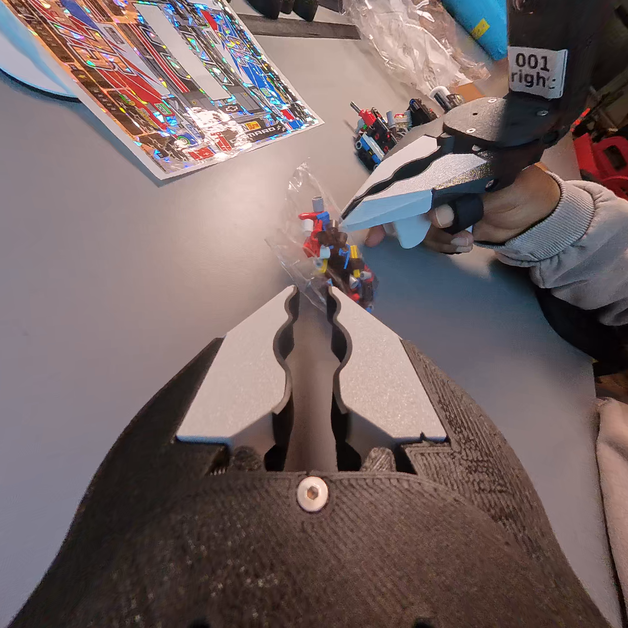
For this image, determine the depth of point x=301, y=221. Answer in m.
0.17
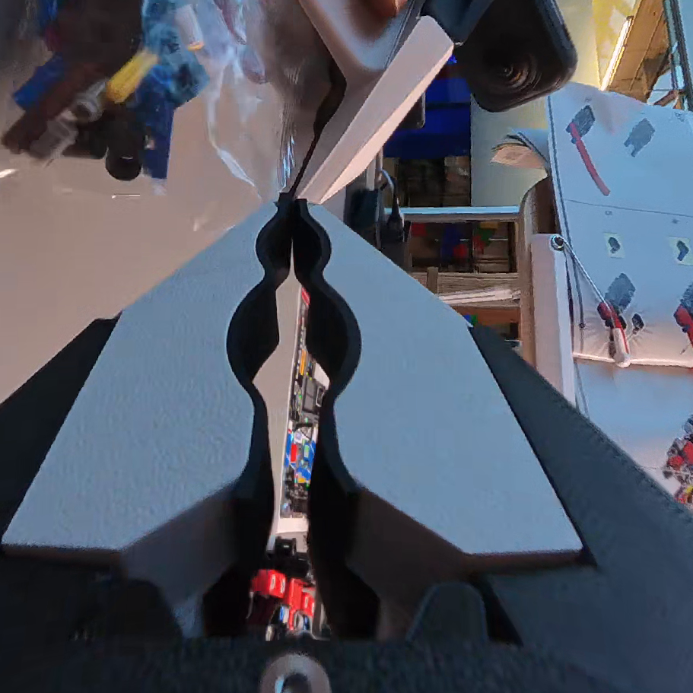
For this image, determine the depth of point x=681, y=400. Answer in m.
0.45
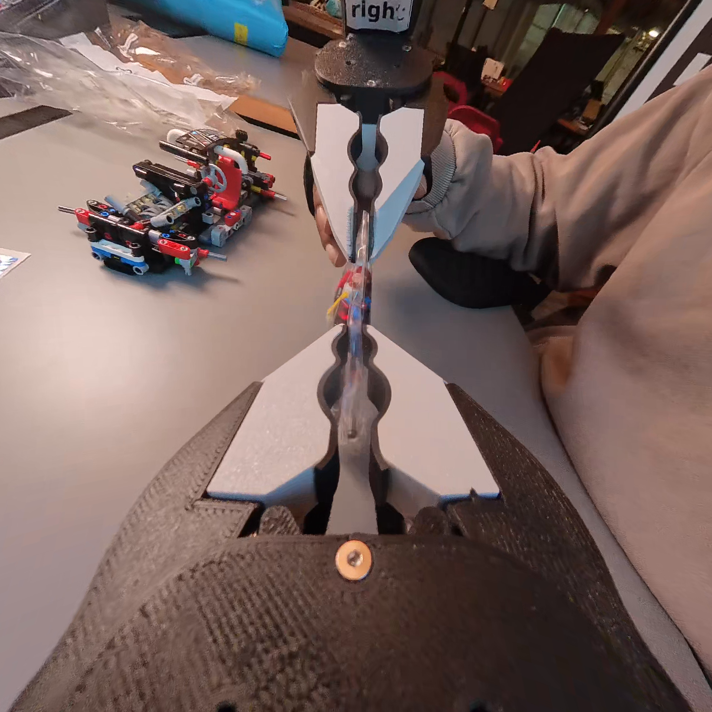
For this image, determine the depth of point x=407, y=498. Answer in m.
0.07
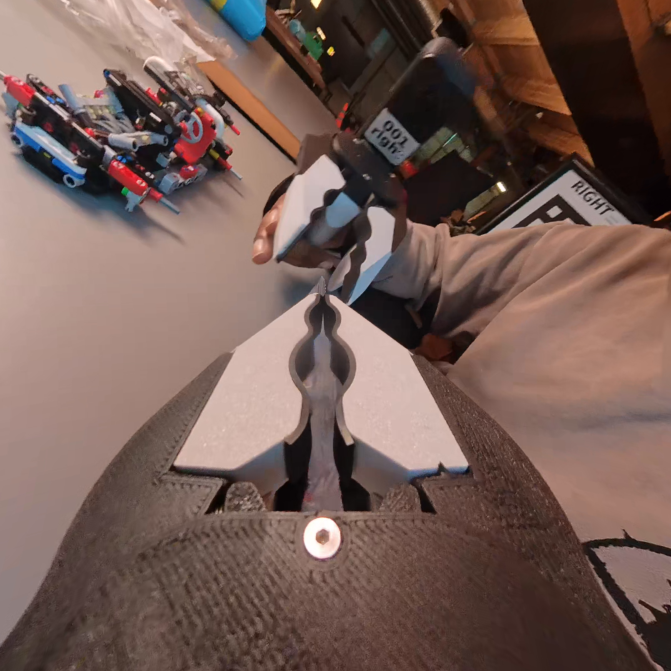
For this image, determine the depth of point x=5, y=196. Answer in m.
0.16
